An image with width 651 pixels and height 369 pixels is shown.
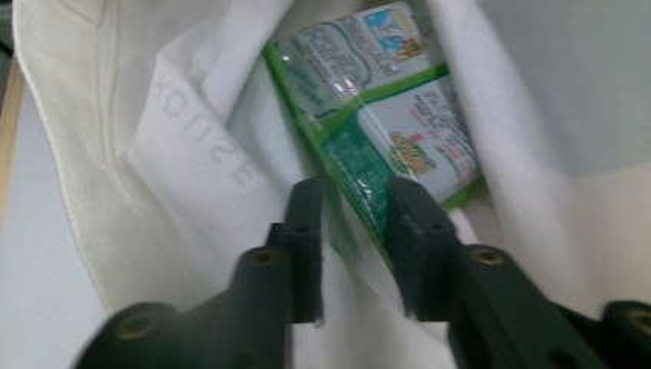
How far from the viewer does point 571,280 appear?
0.09 m

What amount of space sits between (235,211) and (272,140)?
42 millimetres

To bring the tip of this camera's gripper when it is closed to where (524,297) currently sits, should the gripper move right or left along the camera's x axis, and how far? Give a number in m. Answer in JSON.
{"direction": "right", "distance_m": 0.025}

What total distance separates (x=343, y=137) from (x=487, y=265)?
79 millimetres

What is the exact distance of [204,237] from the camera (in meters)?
0.09

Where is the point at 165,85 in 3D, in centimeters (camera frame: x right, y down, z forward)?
(-5.6, -3.4, 11.6)

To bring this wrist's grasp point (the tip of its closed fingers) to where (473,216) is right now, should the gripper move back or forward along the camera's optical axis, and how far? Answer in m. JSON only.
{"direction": "forward", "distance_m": 0.020}

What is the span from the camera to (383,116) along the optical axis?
127mm

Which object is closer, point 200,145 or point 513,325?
point 513,325

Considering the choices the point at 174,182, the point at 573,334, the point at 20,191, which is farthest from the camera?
the point at 20,191

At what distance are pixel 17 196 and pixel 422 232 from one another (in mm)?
184

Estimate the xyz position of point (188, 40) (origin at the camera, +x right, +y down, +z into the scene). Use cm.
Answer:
(-5.3, -5.5, 12.9)

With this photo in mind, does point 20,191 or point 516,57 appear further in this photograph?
point 20,191

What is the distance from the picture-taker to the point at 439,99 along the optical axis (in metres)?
0.14

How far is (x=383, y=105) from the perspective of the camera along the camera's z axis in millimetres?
130

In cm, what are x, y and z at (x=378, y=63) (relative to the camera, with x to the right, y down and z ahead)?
(2.3, -5.1, 14.2)

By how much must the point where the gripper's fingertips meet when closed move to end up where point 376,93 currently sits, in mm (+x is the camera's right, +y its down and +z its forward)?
(12, -43, 20)

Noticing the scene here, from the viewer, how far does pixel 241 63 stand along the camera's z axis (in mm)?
123

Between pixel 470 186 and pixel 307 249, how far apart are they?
0.09 meters

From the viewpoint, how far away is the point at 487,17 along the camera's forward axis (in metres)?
0.14

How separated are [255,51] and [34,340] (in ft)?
0.47

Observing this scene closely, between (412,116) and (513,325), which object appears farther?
(412,116)

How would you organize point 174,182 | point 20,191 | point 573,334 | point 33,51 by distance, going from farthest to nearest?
point 20,191 → point 33,51 → point 174,182 → point 573,334

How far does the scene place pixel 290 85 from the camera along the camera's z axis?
0.14 metres

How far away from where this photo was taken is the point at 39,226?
0.490 ft

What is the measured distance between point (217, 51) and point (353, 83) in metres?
0.05

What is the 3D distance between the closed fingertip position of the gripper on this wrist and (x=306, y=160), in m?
0.03
